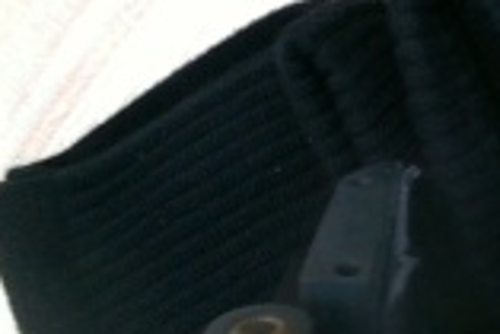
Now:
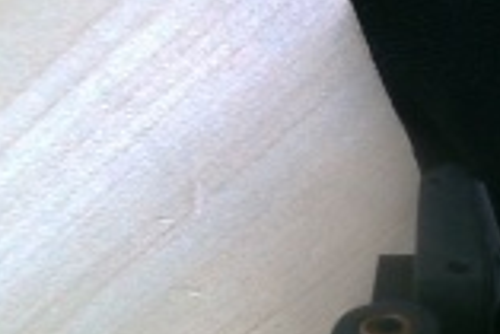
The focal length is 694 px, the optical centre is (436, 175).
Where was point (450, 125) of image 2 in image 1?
moved
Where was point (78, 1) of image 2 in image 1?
out of view
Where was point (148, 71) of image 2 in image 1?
out of view
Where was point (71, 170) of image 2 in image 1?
out of view
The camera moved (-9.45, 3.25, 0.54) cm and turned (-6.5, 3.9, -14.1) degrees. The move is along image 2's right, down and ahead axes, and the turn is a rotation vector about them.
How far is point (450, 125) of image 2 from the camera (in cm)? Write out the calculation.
Match in image 1: it moved, so can't triangulate
Estimated depth ≈ 9.7 cm
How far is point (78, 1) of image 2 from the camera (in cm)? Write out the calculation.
Match in image 1: out of view, so can't triangulate
Estimated depth ≈ 12.8 cm
